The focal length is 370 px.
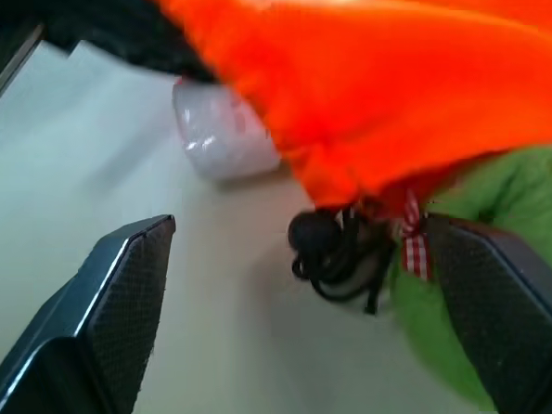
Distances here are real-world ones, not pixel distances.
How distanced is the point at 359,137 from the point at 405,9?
36 millimetres

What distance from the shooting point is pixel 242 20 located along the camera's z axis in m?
0.10

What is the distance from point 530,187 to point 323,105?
0.06 meters

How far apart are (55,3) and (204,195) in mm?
82

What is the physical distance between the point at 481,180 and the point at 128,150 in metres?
0.15

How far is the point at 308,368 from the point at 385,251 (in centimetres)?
4.4

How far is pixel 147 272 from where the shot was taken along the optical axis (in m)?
0.08

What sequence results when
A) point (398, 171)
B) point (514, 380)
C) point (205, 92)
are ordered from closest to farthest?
point (514, 380)
point (398, 171)
point (205, 92)

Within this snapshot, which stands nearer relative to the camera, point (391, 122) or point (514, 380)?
point (514, 380)

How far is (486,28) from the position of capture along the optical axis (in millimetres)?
95

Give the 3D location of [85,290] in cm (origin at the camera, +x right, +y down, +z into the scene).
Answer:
(-3.3, 1.4, 6.2)

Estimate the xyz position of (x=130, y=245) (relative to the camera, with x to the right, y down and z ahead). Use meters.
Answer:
(-0.029, 0.008, 0.073)

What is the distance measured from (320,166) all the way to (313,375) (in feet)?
0.21

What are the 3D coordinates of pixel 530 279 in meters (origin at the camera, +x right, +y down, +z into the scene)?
(0.044, 0.013, 0.064)

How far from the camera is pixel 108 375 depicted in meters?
0.06

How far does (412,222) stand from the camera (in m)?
0.10

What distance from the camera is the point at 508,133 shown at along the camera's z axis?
95 millimetres

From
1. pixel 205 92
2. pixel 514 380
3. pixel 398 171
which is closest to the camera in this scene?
pixel 514 380

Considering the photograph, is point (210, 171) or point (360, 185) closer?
point (360, 185)

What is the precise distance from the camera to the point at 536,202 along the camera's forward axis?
0.09m

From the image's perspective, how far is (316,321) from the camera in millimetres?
119

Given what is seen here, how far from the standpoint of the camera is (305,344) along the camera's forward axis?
116 mm
